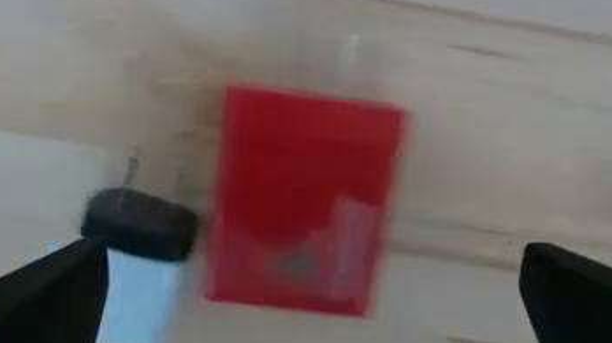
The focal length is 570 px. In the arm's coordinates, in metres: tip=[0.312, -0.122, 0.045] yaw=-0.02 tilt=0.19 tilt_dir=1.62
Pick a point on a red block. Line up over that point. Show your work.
Red block: pixel (303, 201)
Spot straight below the gripper: (308, 218)
Error right in the image ≈ -0.001 m
Error up in the image ≈ 0.004 m
Image right, in the arm's axes = (cos(yaw), sin(yaw)) = (cos(-0.02), sin(-0.02)) = (1.000, -0.020)
Image up, in the arm's axes = (-sin(yaw), cos(yaw)) = (0.020, 1.000)
Move = error right × image right + error up × image up = -0.001 × (1.000, -0.020) + 0.004 × (0.020, 1.000) = (-0.001, 0.004) m
New position = tip + move = (0.312, -0.122) + (-0.001, 0.004) = (0.311, -0.118) m
Distance to move = √((-0.001)² + 0.004²) = 0.004 m
Lined up before the move (within 0.02 m)? 0.004 < 0.02, so yes
